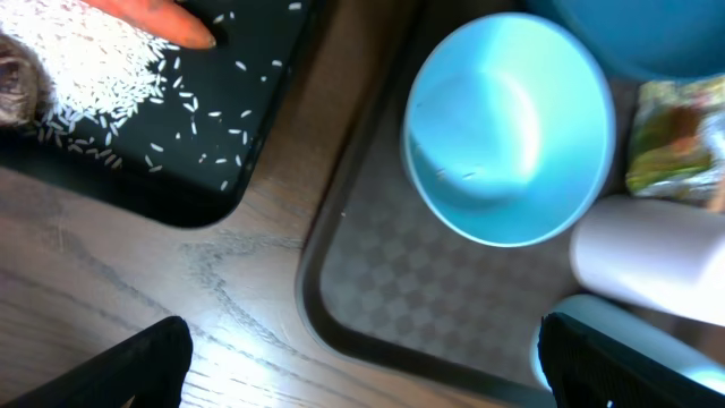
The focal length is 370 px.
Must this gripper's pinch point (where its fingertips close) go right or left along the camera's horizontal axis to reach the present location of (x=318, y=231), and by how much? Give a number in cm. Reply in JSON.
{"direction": "left", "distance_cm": 2.7}

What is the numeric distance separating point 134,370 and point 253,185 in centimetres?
14.9

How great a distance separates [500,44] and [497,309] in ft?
0.557

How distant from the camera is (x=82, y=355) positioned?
7.98 inches

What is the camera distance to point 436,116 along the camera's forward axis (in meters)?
0.226

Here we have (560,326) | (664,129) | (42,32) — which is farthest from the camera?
(664,129)

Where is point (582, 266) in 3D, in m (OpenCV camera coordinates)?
(0.150, 0.043, 0.252)

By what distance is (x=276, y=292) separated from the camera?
0.221 m

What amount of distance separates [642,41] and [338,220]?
237mm

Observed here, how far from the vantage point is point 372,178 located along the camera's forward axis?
0.742 ft

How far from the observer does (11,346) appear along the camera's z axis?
0.195m

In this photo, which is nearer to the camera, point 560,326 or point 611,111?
point 560,326

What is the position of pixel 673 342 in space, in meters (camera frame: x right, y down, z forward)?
(0.173, 0.078, 0.205)

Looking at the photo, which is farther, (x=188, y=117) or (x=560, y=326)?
(x=188, y=117)

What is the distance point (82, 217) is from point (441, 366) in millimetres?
234

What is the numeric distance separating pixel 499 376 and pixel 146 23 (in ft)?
0.986

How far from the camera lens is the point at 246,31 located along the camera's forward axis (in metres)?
0.204

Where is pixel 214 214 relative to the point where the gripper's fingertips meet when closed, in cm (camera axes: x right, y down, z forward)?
(-7.9, -2.8, 9.9)

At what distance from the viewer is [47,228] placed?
0.636ft

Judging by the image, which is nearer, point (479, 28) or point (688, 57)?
point (479, 28)

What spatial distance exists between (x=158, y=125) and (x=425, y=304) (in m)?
0.191

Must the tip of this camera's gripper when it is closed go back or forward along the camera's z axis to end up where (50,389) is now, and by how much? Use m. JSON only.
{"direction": "back", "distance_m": 0.036}

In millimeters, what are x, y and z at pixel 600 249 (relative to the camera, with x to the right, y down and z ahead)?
(150, 29, 233)

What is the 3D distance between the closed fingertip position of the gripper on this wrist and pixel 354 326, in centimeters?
14.4

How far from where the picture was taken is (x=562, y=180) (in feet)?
0.715

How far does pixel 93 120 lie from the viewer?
19.1 centimetres

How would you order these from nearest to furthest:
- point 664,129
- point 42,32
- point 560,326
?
1. point 560,326
2. point 42,32
3. point 664,129
